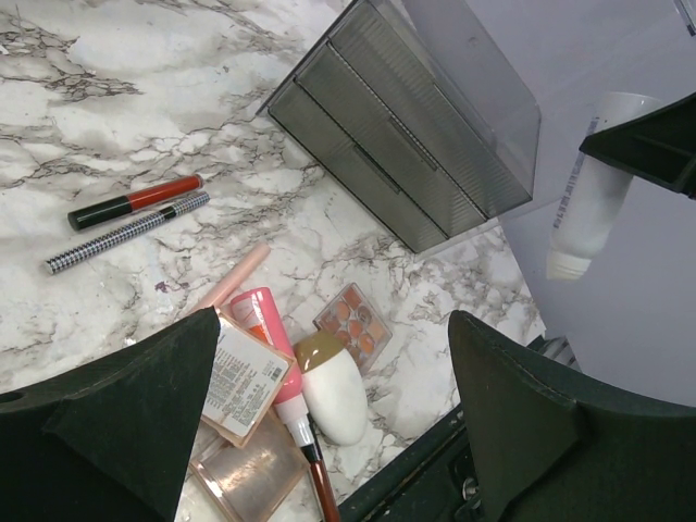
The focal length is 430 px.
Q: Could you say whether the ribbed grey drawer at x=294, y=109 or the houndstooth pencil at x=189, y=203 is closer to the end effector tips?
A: the houndstooth pencil
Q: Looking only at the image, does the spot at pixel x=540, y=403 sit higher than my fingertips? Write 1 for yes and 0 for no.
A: 0
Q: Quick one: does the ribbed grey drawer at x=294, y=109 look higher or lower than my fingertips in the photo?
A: higher
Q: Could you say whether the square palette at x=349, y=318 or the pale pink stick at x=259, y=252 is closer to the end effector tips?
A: the pale pink stick
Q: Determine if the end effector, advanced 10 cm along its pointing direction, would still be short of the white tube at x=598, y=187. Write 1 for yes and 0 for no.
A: 1
